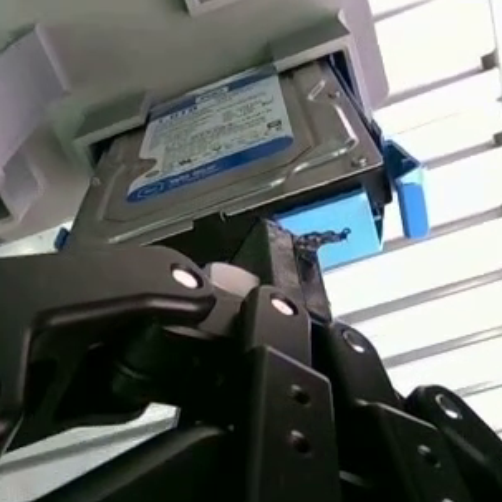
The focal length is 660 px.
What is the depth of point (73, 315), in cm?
9.4
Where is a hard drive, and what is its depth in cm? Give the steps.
Pixel: (264, 136)
Edges: (88, 192), (355, 107)
Size in pixels = √((355 − 88)² + (192 − 107)²) = 280 px
Actual size ≈ 9.8 cm
Distance from the camera = focal length × actual size ÷ size in pixels = 660 × 9.8 ÷ 280 = 23.1 cm
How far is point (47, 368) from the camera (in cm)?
9.6
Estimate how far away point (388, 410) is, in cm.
10.3
